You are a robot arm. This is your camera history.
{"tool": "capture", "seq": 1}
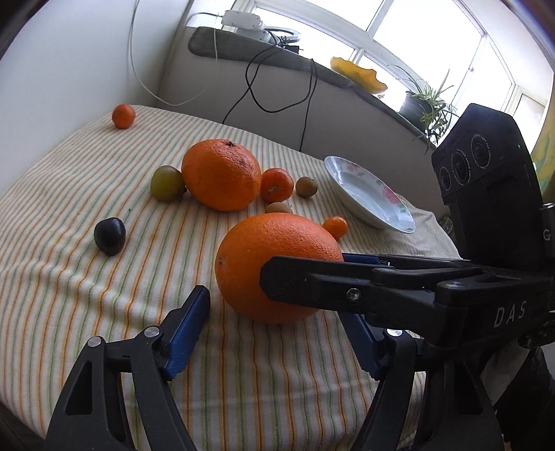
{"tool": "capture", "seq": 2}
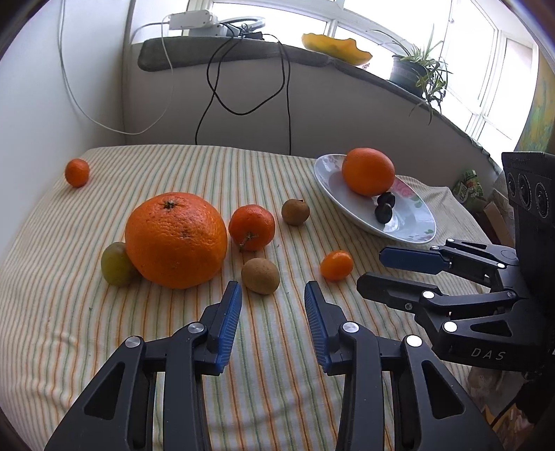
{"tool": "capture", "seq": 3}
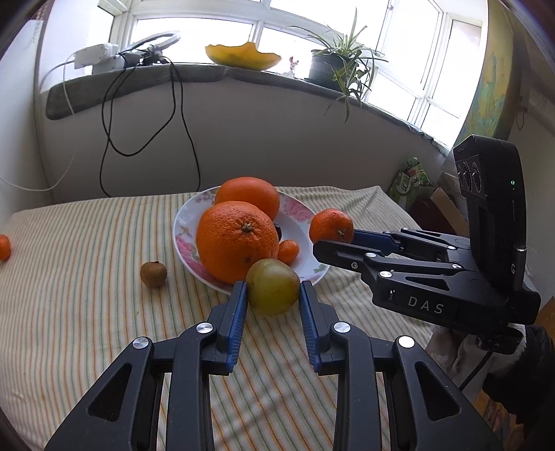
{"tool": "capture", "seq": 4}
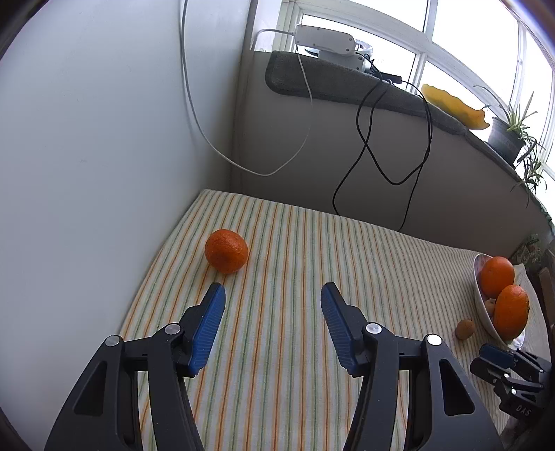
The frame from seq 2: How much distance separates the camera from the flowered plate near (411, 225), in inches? Depth: 9.4 in.
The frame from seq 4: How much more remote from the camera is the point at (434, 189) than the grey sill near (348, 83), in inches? Close to 4.3 in.
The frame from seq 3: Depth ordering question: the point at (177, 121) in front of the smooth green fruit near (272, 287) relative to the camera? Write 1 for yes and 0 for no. 0
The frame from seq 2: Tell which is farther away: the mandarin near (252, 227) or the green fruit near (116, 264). The mandarin sits farther back.
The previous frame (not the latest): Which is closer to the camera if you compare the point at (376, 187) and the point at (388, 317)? The point at (388, 317) is nearer.
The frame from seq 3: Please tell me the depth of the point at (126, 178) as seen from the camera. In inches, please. Close to 15.8 in.
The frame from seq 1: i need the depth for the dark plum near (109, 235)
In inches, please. The camera is 4.2 in from the dark plum near (109, 235).
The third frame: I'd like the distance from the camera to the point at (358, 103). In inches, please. It's 20.0 in away.
